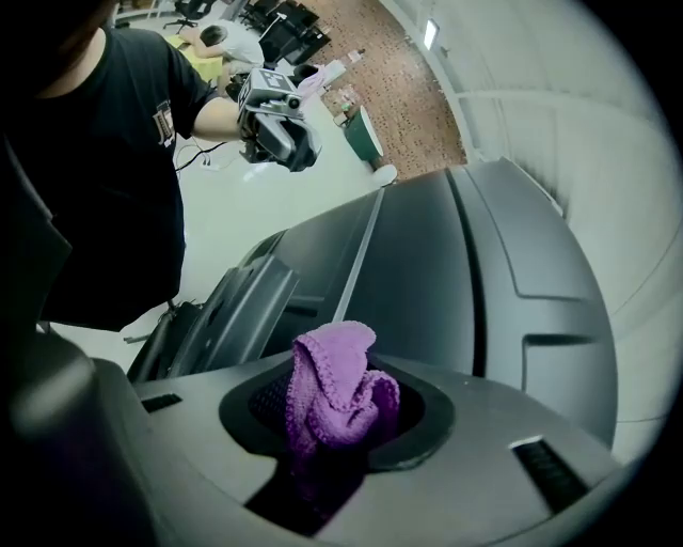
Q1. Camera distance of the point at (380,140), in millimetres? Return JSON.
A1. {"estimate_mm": 3623}

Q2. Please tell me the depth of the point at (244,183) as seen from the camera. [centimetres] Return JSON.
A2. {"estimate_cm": 136.3}

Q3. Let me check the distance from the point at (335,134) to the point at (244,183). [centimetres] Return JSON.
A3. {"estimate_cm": 296.5}

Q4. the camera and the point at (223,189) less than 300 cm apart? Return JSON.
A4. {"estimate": true}

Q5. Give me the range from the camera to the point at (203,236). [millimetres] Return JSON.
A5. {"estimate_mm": 1034}

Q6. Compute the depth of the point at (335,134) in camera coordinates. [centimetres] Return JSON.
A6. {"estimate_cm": 306.0}

